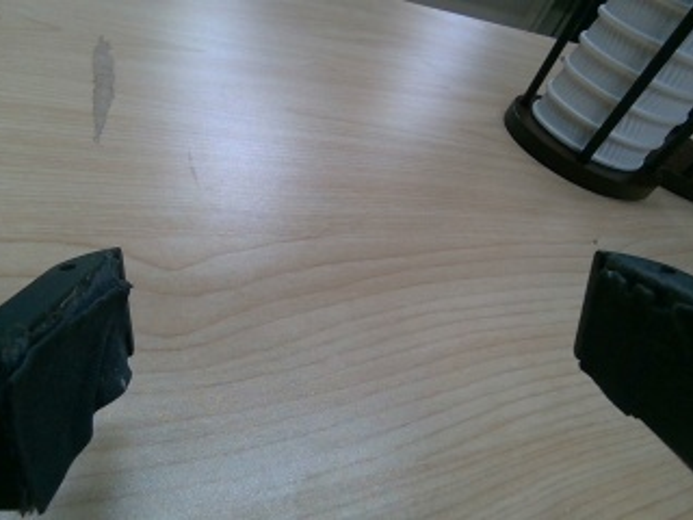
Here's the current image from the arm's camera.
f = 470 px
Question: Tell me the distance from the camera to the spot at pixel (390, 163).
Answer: 23.7 cm.

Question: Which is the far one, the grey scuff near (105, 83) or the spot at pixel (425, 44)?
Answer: The spot at pixel (425, 44).

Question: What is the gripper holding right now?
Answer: Nothing, it's empty.

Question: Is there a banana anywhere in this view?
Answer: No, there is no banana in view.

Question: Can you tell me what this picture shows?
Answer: Two dark gripper fingers are spread apart over a light wood-grain surface, with a white ribbed object in a black frame at the upper right.

